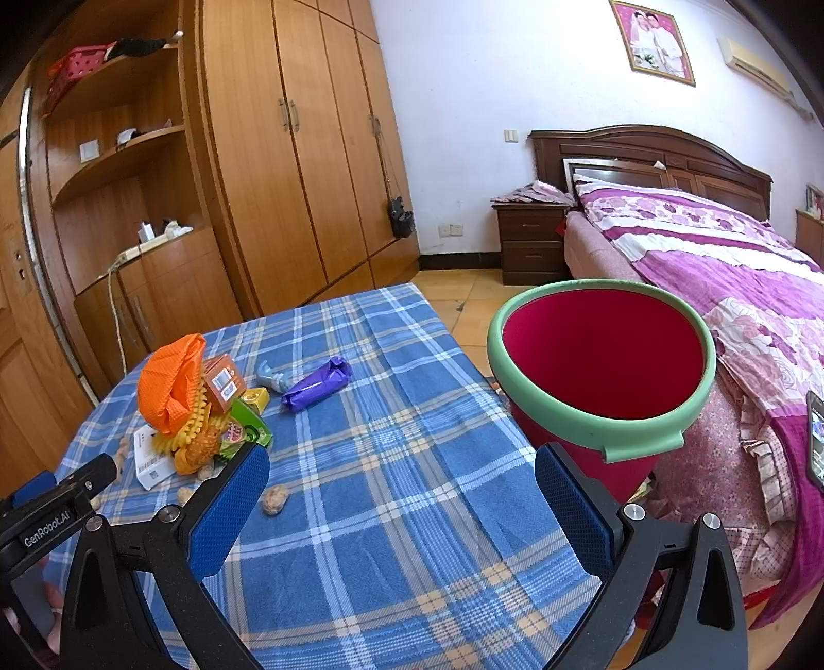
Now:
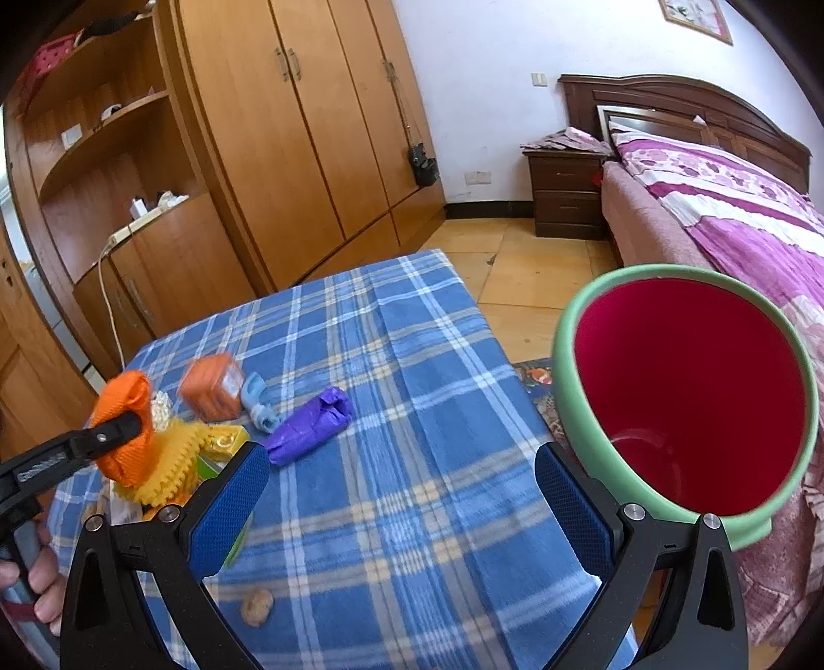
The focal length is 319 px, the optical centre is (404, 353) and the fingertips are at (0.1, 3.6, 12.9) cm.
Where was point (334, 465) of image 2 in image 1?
[337, 408]
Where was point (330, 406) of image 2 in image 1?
[336, 367]
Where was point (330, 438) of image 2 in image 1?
[333, 393]
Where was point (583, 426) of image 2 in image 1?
[517, 382]
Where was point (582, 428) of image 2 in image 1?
[516, 382]
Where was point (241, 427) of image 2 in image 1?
[264, 388]
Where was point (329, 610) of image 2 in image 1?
[334, 493]
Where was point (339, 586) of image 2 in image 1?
[341, 476]
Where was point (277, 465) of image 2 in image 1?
[294, 409]
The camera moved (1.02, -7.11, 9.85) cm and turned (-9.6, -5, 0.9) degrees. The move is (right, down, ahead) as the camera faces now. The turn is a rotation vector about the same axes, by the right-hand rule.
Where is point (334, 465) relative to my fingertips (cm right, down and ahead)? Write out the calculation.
In image 1: (337, 408)
Lens distortion: small
With the camera's turn undone = (337, 408) rotated by (9.6, 5, -0.9) degrees = (367, 354)
Parallax in y = 354 - 465 = -111 px
Pixels from centre = 354 - 353 = 1 px
Depth = (focal length * move down - pixels from centre * move ahead) / parallax = (319 * (-7.11) - 1 * 9.85) / (-111) = (-2268.09 - 9.85) / (-111) = -2277.94 / (-111) = 20.5 cm
Right of the camera ≈ -4.8 cm
Down from the camera ≈ 7.7 cm
From the fingertips = (right, down, depth) - fingertips = (-4.8, 7.7, 20.5) - (0.1, 3.6, 12.9) = (-4.9, 4.1, 7.6) cm
Would closing now pinch that exact spot? no
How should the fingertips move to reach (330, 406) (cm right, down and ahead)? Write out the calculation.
In image 1: (336, 367)
Lens distortion: small
With the camera's turn undone = (336, 367) rotated by (9.6, 5, -0.9) degrees = (364, 314)
Parallax in y = 314 - 406 = -92 px
Pixels from centre = 314 - 353 = -39 px
Depth = (focal length * move down - pixels from centre * move ahead) / parallax = (319 * (-7.11) - (-39) * 9.85) / (-92) = (-2268.09 - (-384.15)) / (-92) = -1883.94 / (-92) = 20.5 cm
Right of the camera ≈ -4.9 cm
Down from the camera ≈ 3.6 cm
From the fingertips = (right, down, depth) - fingertips = (-4.9, 3.6, 20.5) - (0.1, 3.6, 12.9) = (-5.0, 0.0, 7.6) cm
Would closing now pinch that exact spot? no
